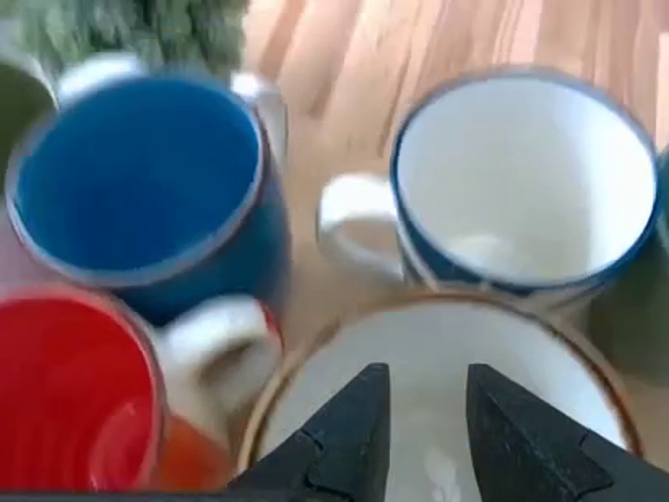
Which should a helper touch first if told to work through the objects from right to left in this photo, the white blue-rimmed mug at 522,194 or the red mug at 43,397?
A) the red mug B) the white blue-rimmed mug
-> B
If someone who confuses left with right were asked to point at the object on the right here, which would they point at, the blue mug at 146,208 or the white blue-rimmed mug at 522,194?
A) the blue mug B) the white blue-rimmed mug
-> A
